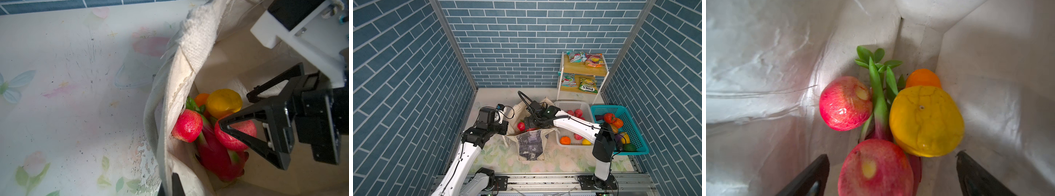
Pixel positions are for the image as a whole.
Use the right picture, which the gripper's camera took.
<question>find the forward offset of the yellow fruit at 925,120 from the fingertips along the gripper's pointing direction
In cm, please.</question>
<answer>1</answer>
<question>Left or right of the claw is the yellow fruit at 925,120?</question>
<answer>right</answer>
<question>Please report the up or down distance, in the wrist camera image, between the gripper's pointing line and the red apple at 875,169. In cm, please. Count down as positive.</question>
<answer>1</answer>
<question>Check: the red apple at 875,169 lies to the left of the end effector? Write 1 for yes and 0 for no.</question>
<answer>1</answer>
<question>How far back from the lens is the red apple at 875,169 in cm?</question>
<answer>10</answer>
